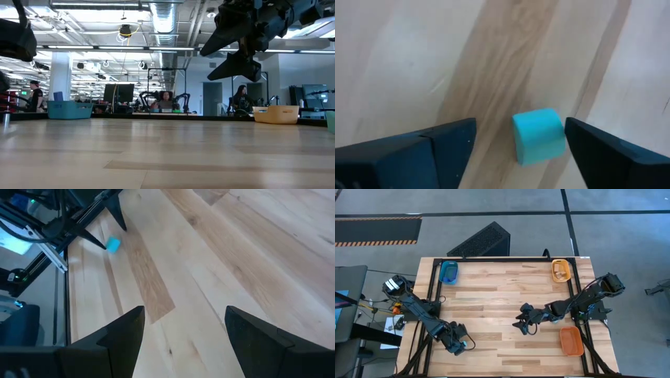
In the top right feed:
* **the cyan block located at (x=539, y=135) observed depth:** 4.2 in
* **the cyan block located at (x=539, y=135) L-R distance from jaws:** Right by 0.5 in
